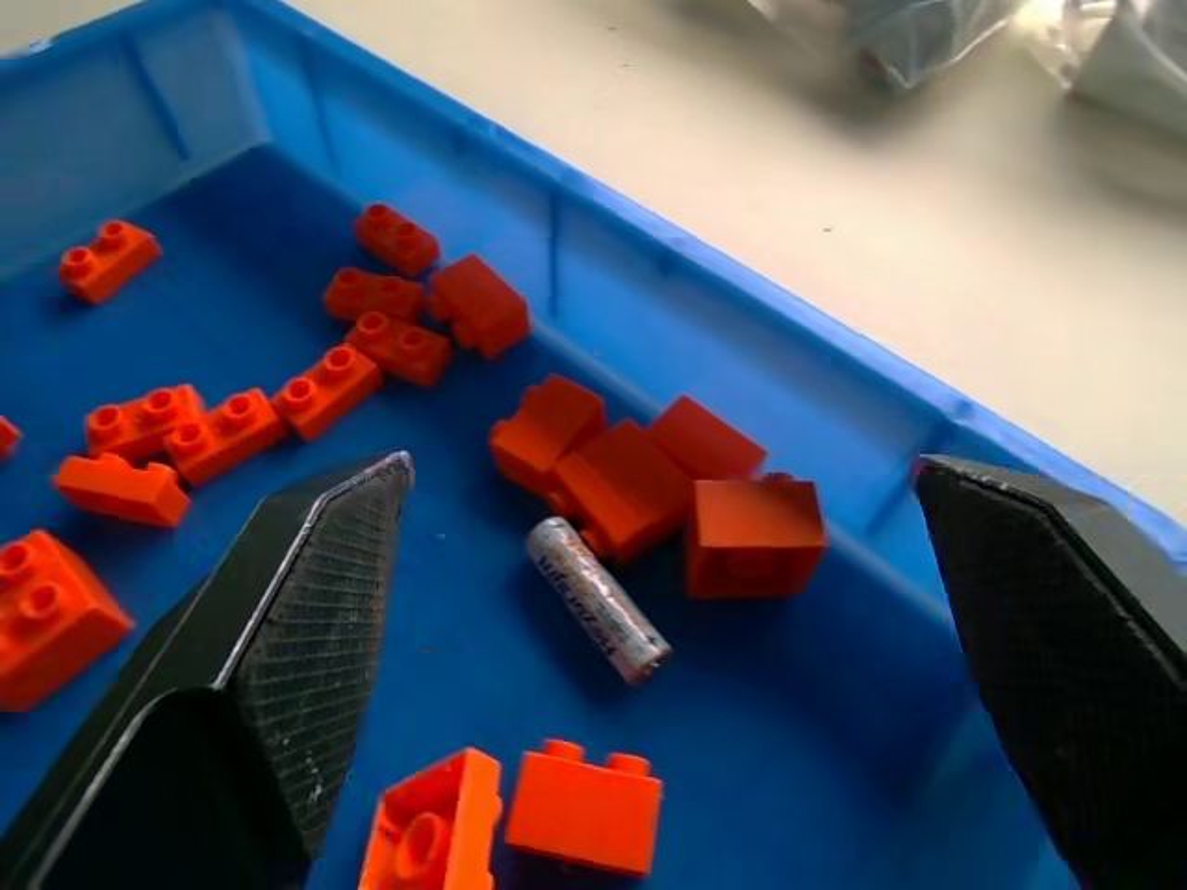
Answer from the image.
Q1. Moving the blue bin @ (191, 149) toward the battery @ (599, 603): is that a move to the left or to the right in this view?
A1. Right.

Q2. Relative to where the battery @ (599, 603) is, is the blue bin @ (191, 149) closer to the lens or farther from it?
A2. Farther.

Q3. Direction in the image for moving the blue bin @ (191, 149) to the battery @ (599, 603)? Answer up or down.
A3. Down.

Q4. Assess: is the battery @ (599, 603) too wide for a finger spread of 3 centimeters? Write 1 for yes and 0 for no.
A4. 0

